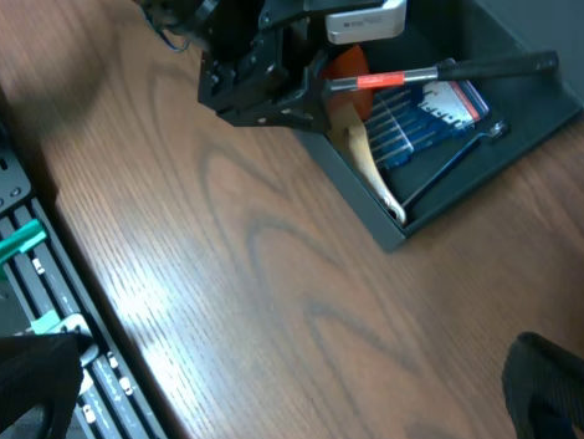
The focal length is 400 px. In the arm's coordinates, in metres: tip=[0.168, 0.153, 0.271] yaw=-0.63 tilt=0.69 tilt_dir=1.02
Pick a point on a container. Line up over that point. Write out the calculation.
Container: at (522, 110)
Spot straight below the gripper: (292, 340)
Error right in the image: about 0.215 m
Error up in the image: about 0.205 m
Image right, in the arm's axes = (cos(yaw), sin(yaw)) = (cos(-0.63), sin(-0.63)) = (0.808, -0.589)
Image up, in the arm's axes = (-sin(yaw), cos(yaw)) = (0.589, 0.808)
Move = error right * image right + error up * image up = 0.215 * (0.808, -0.589) + 0.205 * (0.589, 0.808) = (0.294, 0.039) m
Target = tip + move = (0.168, 0.153) + (0.294, 0.039) = (0.462, 0.192) m
Length of the move = sqrt(0.294^2 + 0.039^2) = 0.297 m
Lined up to begin with (within 0.02 m)? 0.297 >= 0.02, so no
